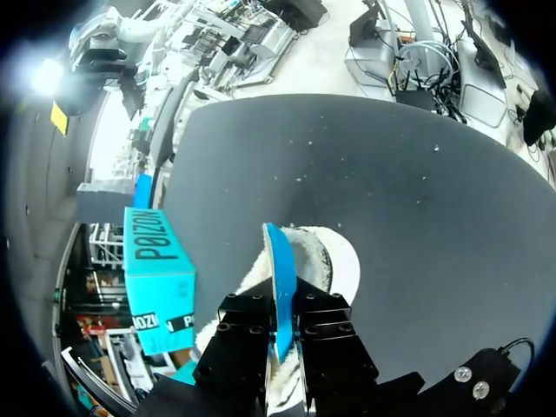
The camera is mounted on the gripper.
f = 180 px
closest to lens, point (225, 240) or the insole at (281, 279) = The insole at (281, 279).
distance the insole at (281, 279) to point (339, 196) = 9.8 cm.
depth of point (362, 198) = 14.5 cm.
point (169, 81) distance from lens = 257.0 cm.
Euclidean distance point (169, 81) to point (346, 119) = 441.8 cm.
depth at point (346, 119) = 15.7 cm.
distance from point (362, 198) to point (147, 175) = 145.4 cm.
